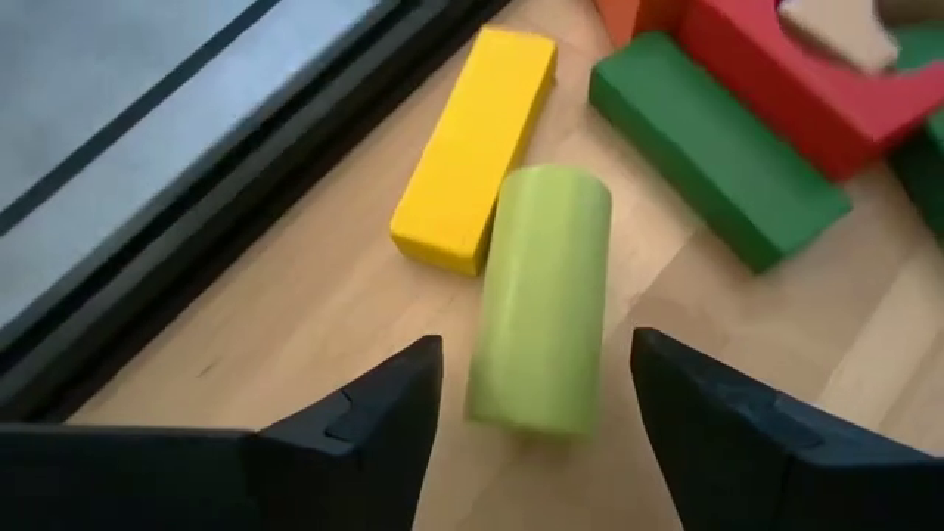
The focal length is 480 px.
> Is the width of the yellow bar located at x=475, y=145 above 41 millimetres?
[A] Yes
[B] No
B
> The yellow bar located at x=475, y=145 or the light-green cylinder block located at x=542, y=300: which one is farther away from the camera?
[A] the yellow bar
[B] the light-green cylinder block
A
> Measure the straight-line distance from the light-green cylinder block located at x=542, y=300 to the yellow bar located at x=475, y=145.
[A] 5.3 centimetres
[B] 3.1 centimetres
A
